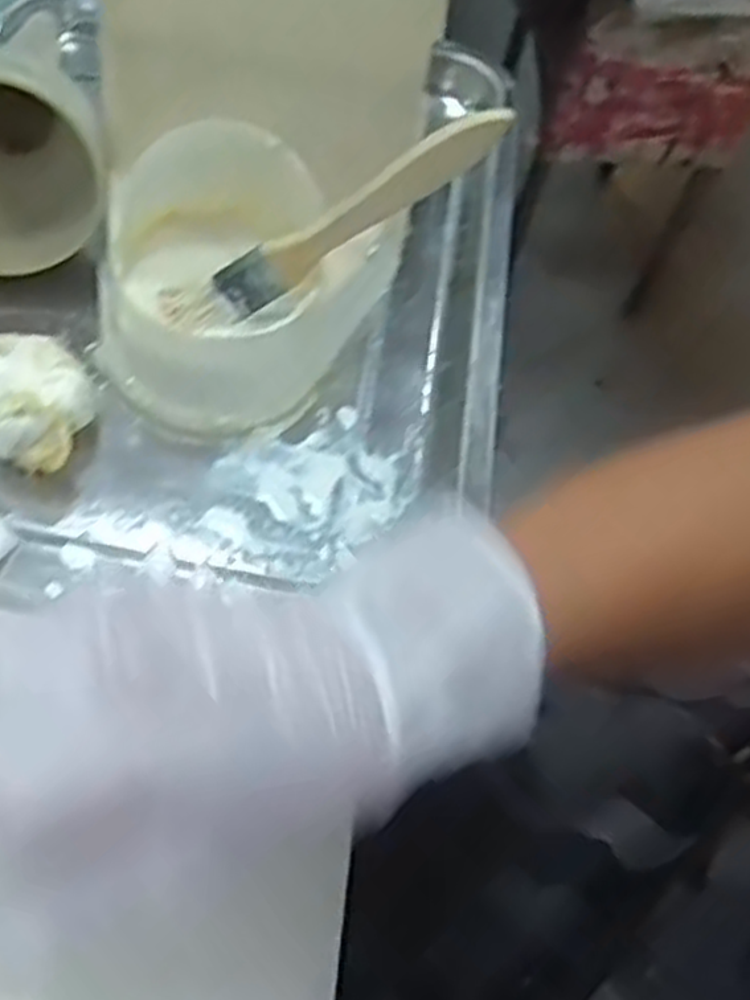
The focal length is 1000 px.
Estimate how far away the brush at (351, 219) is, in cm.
37.9
